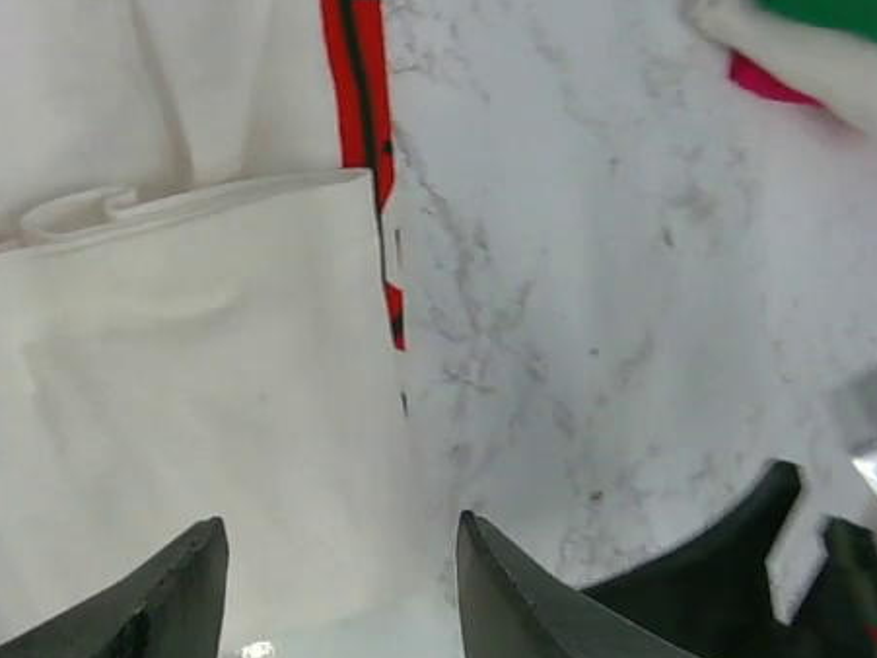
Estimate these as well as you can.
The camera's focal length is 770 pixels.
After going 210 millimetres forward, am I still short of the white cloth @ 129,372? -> no
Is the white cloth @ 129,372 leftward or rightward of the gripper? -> left
